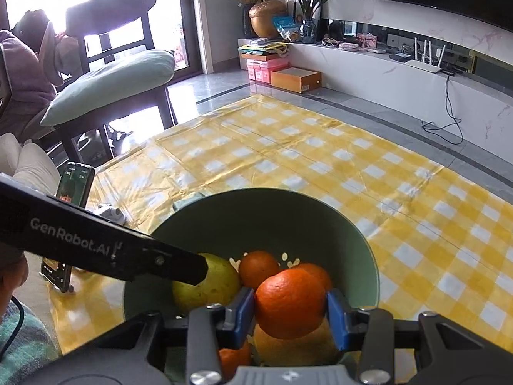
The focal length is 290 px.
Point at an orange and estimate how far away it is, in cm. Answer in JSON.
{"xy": [290, 301], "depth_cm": 13.7}
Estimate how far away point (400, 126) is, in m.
1.42
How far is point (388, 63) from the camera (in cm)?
141.8
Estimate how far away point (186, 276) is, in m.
0.15
